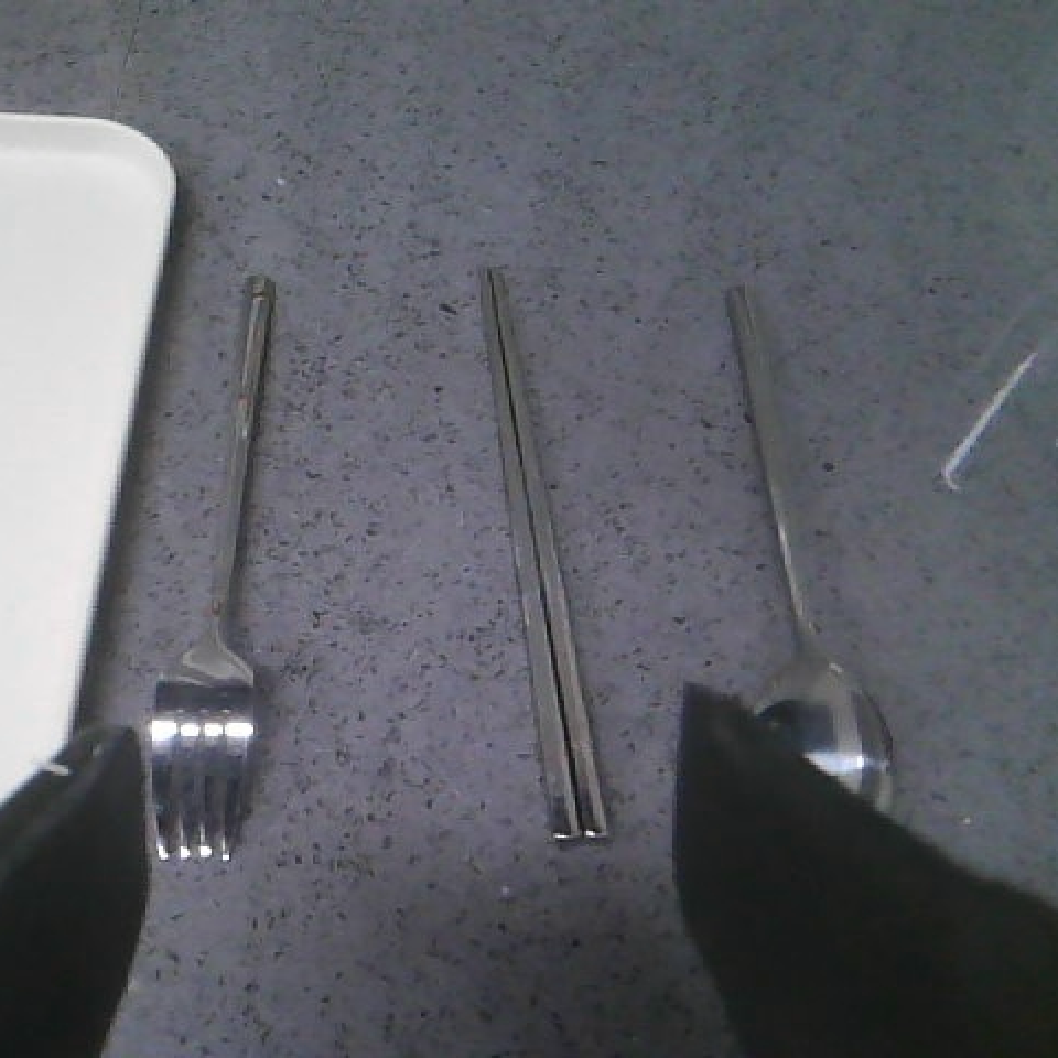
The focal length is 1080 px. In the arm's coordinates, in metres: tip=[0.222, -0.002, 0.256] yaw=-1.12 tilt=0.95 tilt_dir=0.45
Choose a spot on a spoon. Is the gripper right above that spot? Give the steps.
Spoon: pixel (812, 704)
Going straight down, the gripper lands at: (429, 1026)
Gap right in the picture ≈ 0.100 m
Gap up in the picture ≈ 0.073 m
Picture right, in the arm's axes = (cos(yaw), sin(yaw)) = (cos(-1.12), sin(-1.12)) = (0.436, -0.900)
Picture up, in the arm's axes = (-sin(yaw), cos(yaw)) = (0.900, 0.436)
Move = gap right · picture right + gap up · picture up = 0.100 · (0.436, -0.900) + 0.073 · (0.900, 0.436) = (0.109, -0.058) m
Goal = tip + move = (0.222, -0.002) + (0.109, -0.058) = (0.331, -0.060) m
Distance to move = √(0.109² + (-0.058)²) = 0.123 m
Lined up (within 0.02 m)? 0.123 ≥ 0.02, so no
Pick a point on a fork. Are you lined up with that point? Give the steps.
Fork: pixel (210, 695)
Going straight down, the gripper lands at: (429, 1026)
Gap right in the picture ≈ -0.053 m
Gap up in the picture ≈ 0.076 m
Picture right, in the arm's axes = (cos(yaw), sin(yaw)) = (cos(-1.12), sin(-1.12)) = (0.436, -0.900)
Picture up, in the arm's axes = (-sin(yaw), cos(yaw)) = (0.900, 0.436)
Move = gap right · picture right + gap up · picture up = -0.053 · (0.436, -0.900) + 0.076 · (0.900, 0.436) = (0.045, 0.081) m
Goal = tip + move = (0.222, -0.002) + (0.045, 0.081) = (0.267, 0.079) m
Distance to move = √(0.045² + 0.081²) = 0.093 m
Lined up (within 0.02 m)? 0.093 ≥ 0.02, so no
